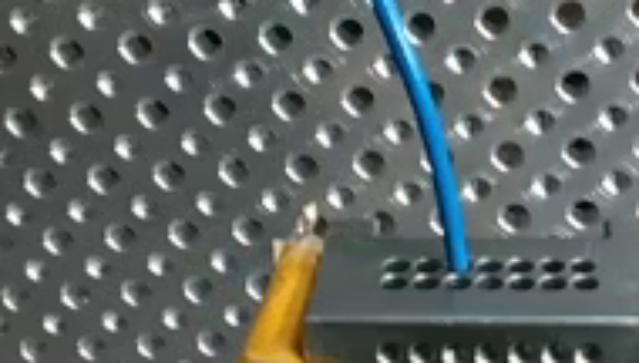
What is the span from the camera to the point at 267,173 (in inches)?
11.81

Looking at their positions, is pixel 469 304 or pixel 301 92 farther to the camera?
pixel 301 92

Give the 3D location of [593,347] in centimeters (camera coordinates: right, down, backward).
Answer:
(3.0, 1.9, -11.0)

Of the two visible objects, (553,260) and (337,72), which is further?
(337,72)

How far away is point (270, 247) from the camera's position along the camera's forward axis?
312 millimetres

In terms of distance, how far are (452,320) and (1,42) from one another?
0.22 meters

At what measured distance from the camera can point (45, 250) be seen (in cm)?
33.0

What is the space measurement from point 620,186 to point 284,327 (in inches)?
7.18

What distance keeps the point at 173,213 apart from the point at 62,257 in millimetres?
41

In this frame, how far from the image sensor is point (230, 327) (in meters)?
0.33

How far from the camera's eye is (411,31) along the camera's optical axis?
27.2 cm

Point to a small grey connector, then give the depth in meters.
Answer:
[489, 300], 0.112 meters

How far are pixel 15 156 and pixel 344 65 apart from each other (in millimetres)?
105

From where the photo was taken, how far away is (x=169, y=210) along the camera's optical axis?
31.3 centimetres

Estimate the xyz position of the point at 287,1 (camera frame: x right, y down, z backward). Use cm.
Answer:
(-0.9, -4.8, -27.4)

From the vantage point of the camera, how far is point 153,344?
1.124 ft

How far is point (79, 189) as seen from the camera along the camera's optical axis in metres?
0.32

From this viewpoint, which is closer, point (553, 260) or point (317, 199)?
point (553, 260)
